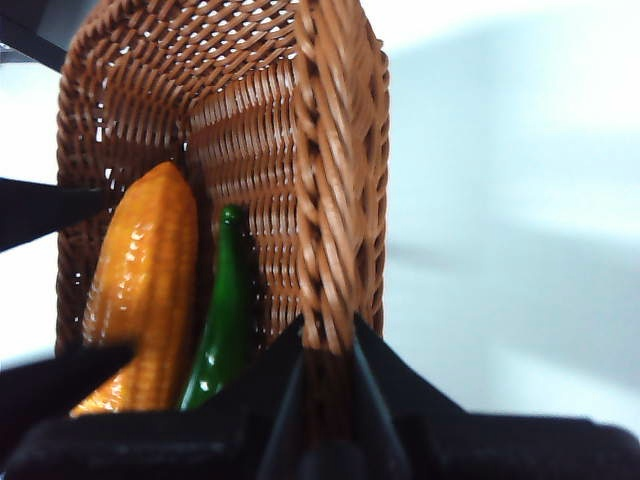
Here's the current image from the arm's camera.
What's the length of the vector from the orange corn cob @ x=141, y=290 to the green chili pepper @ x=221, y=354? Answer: 4.4 centimetres
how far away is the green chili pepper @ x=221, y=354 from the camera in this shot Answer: 19.0 centimetres
